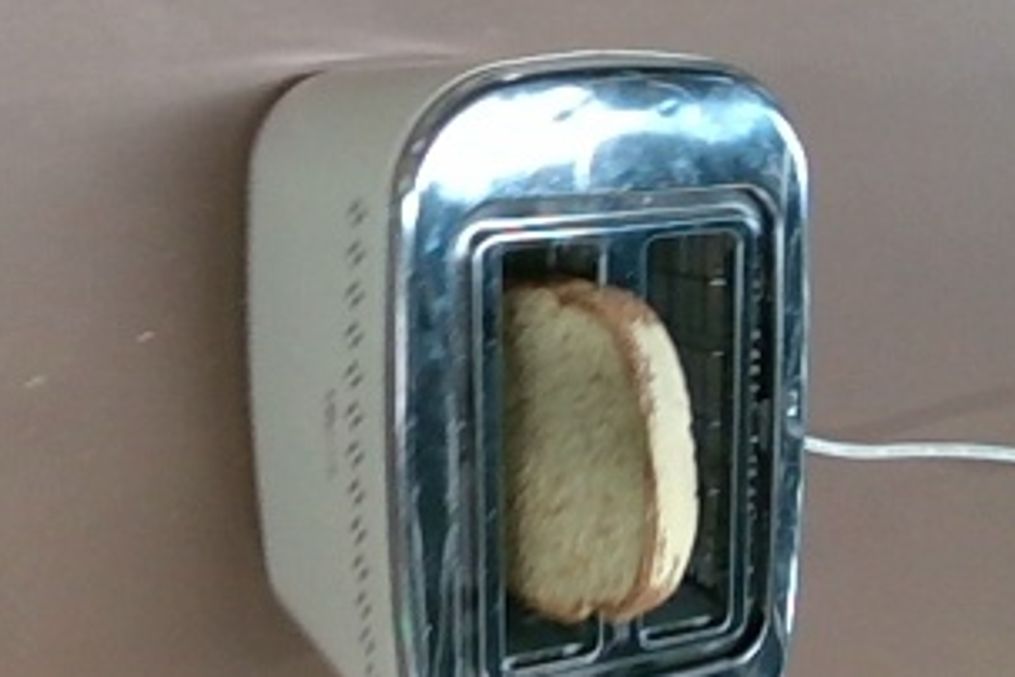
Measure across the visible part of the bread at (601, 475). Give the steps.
Actual span ≈ 10.5 cm
Edge pixels: (601, 286), (601, 621)
Span in the image = 621 − 286 = 335 px
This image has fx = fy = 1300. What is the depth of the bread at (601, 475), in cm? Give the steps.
Distance = focal length × actual span / span in the image = 1300 × 10.5 / 335 = 40.7 cm
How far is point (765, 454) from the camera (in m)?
0.444
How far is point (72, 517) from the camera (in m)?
0.543
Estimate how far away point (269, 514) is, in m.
0.540
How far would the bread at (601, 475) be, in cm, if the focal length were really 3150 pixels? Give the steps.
Distance = focal length × actual span / span in the image = 3150 × 10.5 / 335 = 98.7 cm
